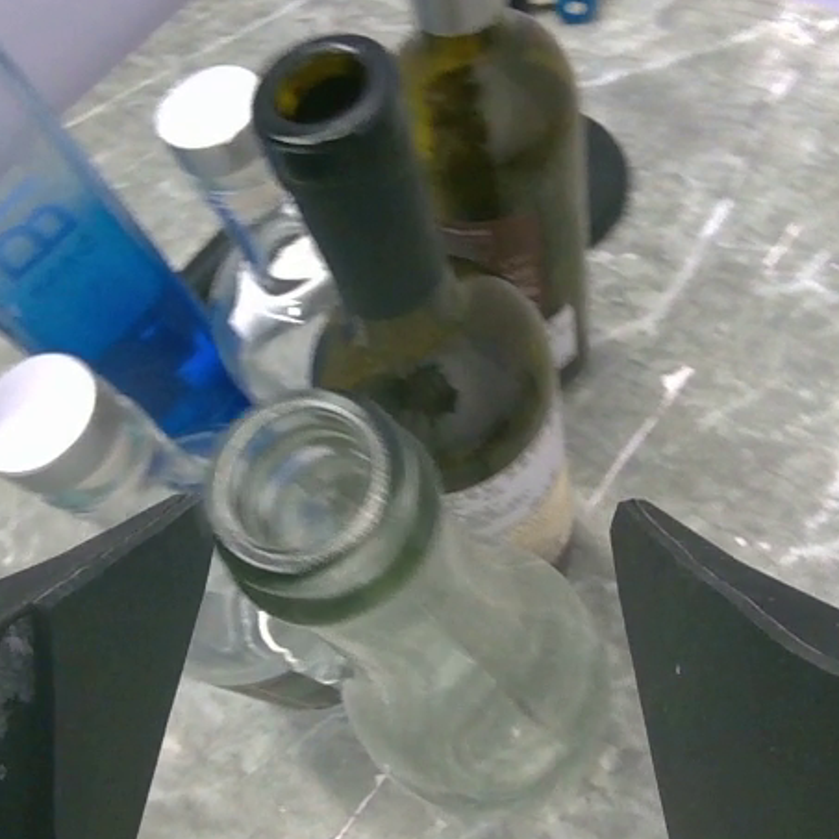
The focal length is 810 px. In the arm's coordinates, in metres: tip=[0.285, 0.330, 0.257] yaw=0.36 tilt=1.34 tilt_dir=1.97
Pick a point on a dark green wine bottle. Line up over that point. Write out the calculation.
Dark green wine bottle: pixel (484, 65)
Where the gripper would land: (406, 515)
Gap right in the image ≈ 0.012 m
Gap up in the image ≈ 0.169 m
Image right, in the arm's axes = (cos(yaw), sin(yaw)) = (cos(0.36), sin(0.36)) = (0.936, 0.352)
Image up, in the arm's axes = (-sin(yaw), cos(yaw)) = (-0.352, 0.936)
Move = gap right × image right + gap up × image up = 0.012 × (0.936, 0.352) + 0.169 × (-0.352, 0.936) = (-0.048, 0.162) m
Target = tip + move = (0.285, 0.330) + (-0.048, 0.162) = (0.237, 0.492) m
Length of the move = √((-0.048)² + 0.162²) = 0.169 m
Lined up before the move (within 0.02 m)? 0.169 ≥ 0.02, so no
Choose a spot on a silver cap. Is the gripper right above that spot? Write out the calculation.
Silver cap: pixel (206, 104)
Where the gripper would land: (406, 515)
Gap right in the image ≈ -0.066 m
Gap up in the image ≈ 0.135 m
Image right, in the arm's axes = (cos(yaw), sin(yaw)) = (cos(0.36), sin(0.36)) = (0.936, 0.352)
Image up, in the arm's axes = (-sin(yaw), cos(yaw)) = (-0.352, 0.936)
Move = gap right × image right + gap up × image up = -0.066 × (0.936, 0.352) + 0.135 × (-0.352, 0.936) = (-0.109, 0.103) m
Target = tip + move = (0.285, 0.330) + (-0.109, 0.103) = (0.176, 0.433) m
Length of the move = √((-0.109)² + 0.103²) = 0.150 m
Lined up (within 0.02 m)? 0.150 ≥ 0.02, so no
